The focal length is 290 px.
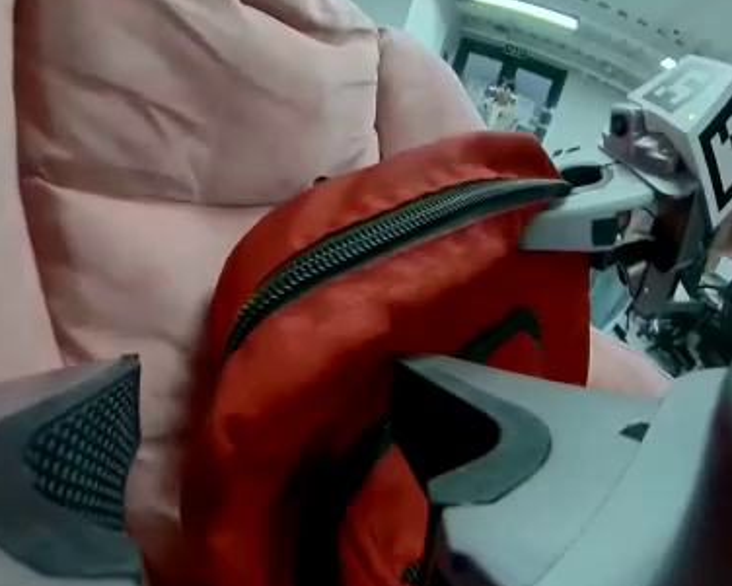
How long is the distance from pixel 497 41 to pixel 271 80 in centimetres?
568.6

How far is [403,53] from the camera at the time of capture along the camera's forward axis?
0.329 metres

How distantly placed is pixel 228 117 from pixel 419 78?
0.315 m

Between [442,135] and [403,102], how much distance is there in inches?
2.55

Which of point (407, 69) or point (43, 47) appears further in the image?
point (407, 69)

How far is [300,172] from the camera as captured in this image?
204 millimetres

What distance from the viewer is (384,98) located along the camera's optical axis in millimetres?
326

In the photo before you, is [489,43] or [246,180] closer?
[246,180]

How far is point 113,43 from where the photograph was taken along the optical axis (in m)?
0.065

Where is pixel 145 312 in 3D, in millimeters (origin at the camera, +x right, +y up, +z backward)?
(-102, -14, -115)

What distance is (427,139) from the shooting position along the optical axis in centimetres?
34.4

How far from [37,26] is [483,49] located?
19.757 feet

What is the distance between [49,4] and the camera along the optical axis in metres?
0.036

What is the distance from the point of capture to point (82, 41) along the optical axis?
0.180ft

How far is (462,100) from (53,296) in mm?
484

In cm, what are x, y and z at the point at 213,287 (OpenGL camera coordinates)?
(-8.6, 0.1, -15.4)

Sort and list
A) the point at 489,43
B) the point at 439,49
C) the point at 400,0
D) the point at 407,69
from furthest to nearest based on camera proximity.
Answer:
the point at 489,43 > the point at 439,49 > the point at 400,0 > the point at 407,69

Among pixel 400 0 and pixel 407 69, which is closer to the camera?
pixel 407 69

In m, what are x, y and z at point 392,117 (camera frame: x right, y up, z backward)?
(0.043, 0.213, -0.333)

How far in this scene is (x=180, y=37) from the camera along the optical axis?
86mm

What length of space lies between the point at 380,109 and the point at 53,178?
352 mm

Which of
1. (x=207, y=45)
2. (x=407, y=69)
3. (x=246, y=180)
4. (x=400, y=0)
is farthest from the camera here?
(x=400, y=0)

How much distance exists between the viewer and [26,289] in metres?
0.056
